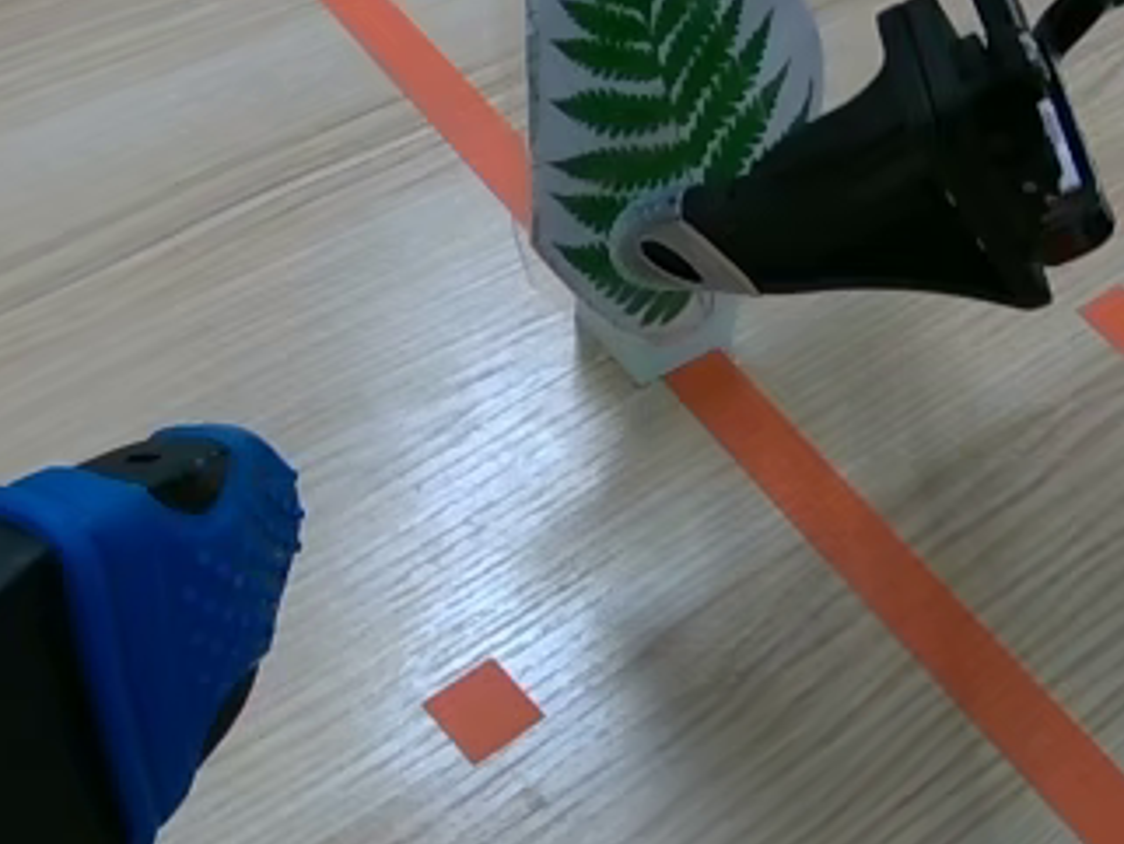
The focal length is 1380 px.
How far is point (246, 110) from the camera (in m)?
0.42
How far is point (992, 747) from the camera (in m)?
0.31
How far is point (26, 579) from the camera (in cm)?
8.7
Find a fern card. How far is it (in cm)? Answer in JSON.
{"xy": [674, 33], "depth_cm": 29.1}
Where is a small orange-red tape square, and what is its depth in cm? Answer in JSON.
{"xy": [477, 709], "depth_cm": 31.3}
